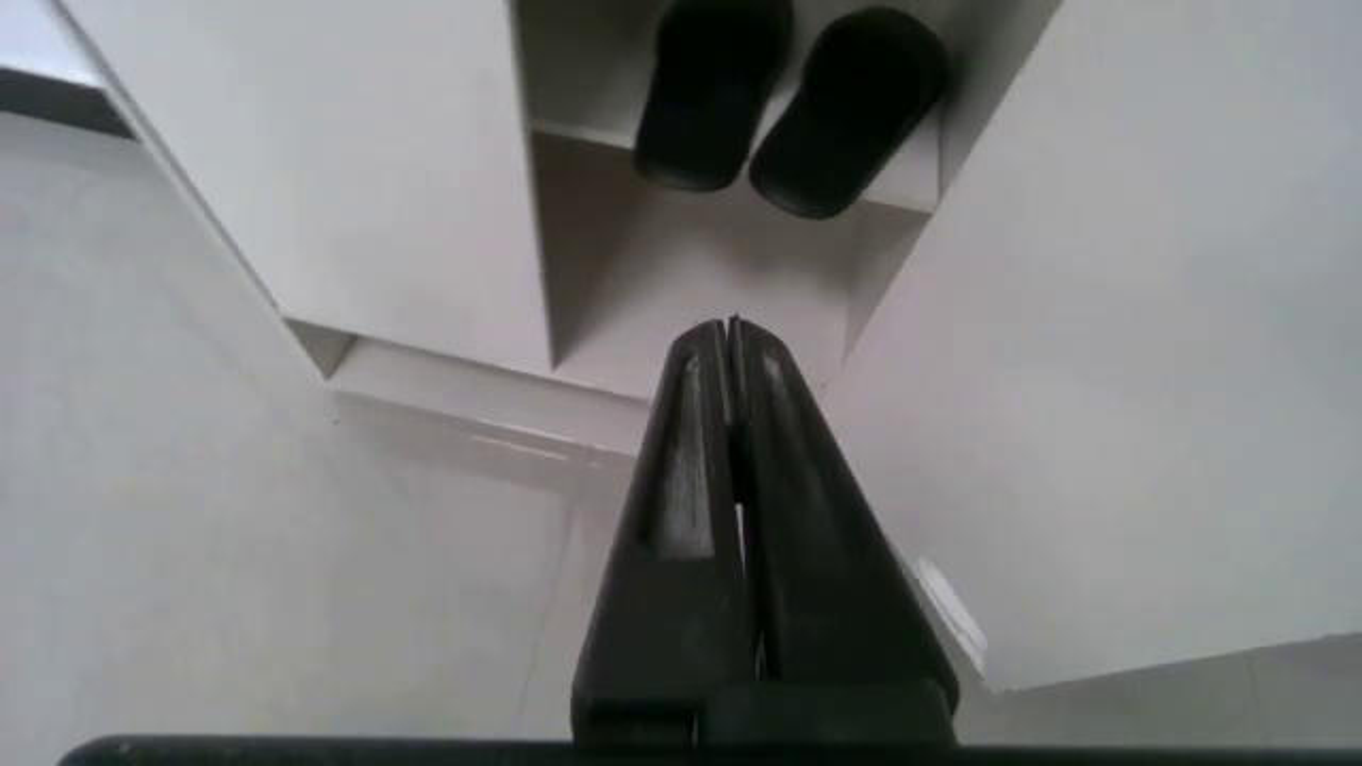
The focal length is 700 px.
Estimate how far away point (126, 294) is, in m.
0.879
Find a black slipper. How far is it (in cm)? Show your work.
Pixel: (873, 86)
Opposite edges: (803, 80), (895, 149)
Span in pixels = √((895 - 803)² + (149 - 80)²) = 115 px
Real span ≈ 8.4 cm
Distance = focal length × real span / span in pixels = 700 × 8.4 / 115 = 51.1 cm
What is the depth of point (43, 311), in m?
0.857
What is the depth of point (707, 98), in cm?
52.8
